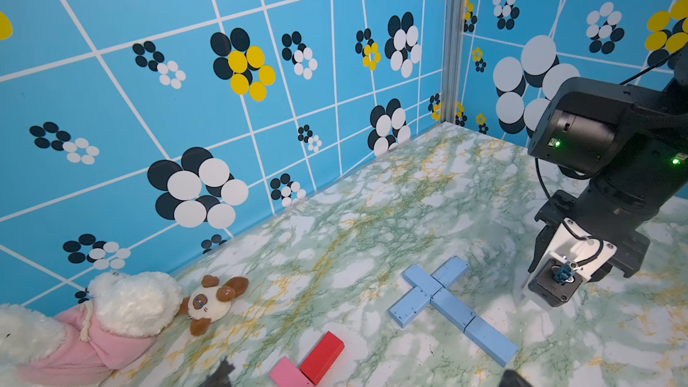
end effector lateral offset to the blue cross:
4.3 in to the right
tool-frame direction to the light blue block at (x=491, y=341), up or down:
Down
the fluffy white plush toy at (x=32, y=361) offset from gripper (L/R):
14.3 in to the left
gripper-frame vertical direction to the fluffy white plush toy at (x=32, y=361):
Down
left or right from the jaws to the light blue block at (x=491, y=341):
Right
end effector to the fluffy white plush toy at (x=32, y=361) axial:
5.8 in
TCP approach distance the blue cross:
11.0 in
